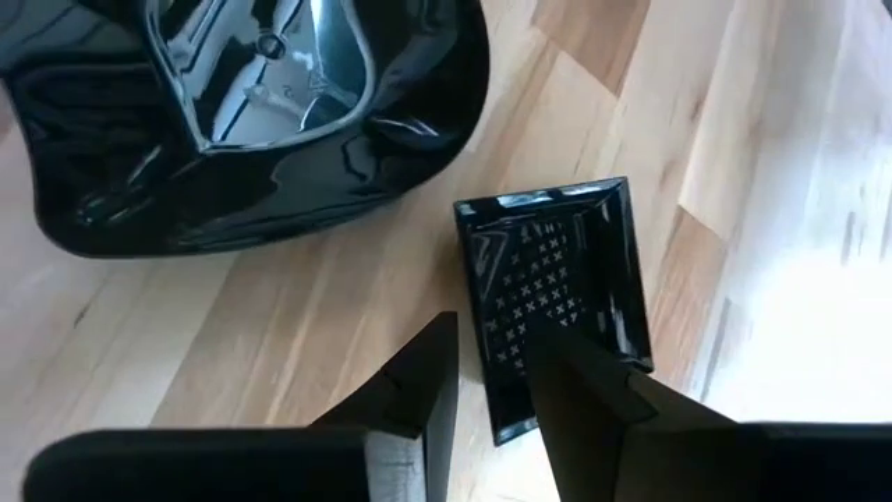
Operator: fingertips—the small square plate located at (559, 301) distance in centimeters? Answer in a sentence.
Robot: From the end effector fingertips to the small square plate located at (559, 301) it is 3 cm.
